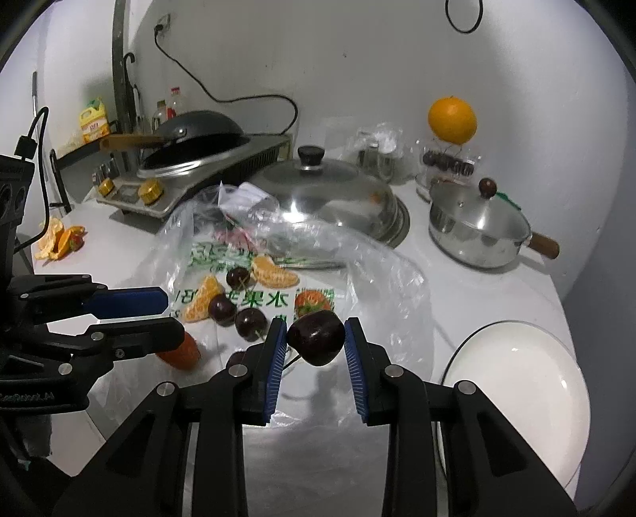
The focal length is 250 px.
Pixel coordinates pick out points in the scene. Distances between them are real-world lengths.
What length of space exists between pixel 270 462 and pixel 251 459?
0.01 meters

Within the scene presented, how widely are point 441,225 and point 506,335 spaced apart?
169mm

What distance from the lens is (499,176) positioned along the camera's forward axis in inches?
17.59

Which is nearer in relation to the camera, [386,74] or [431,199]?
[431,199]

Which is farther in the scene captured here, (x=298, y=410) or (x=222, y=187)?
(x=222, y=187)

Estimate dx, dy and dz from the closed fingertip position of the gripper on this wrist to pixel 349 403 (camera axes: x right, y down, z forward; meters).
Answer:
(0.026, 0.072, 0.034)

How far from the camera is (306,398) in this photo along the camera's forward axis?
16.9cm

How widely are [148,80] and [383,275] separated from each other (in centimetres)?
118.8

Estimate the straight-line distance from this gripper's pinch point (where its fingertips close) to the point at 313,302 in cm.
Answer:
8.2

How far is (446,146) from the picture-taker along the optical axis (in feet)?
1.21

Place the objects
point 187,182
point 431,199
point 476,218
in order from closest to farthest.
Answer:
point 476,218, point 431,199, point 187,182

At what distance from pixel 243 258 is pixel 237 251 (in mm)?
14

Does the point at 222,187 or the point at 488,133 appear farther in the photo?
the point at 488,133

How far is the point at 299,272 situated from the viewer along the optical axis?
283 mm

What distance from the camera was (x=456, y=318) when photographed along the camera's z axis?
225 mm

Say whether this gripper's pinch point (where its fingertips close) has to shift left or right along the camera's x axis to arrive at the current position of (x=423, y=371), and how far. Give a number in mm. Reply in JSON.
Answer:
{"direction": "right", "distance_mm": 71}

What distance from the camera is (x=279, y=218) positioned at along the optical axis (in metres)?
0.27

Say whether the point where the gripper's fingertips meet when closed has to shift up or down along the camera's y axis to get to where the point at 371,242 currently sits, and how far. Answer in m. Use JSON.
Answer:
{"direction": "up", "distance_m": 0.053}

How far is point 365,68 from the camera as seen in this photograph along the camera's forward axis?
0.44m

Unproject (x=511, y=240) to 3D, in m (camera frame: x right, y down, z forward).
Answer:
(0.244, -0.024, 0.230)

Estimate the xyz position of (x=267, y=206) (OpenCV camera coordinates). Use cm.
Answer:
(-5.4, -6.2, 27.4)

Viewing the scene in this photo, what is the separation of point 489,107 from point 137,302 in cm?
67.9

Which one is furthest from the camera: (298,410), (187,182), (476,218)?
(187,182)

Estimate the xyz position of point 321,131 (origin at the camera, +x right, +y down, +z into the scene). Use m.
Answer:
(0.019, -0.341, 0.587)

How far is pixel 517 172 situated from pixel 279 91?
25.96 inches

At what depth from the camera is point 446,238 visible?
0.29 metres

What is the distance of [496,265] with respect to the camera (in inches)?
10.38
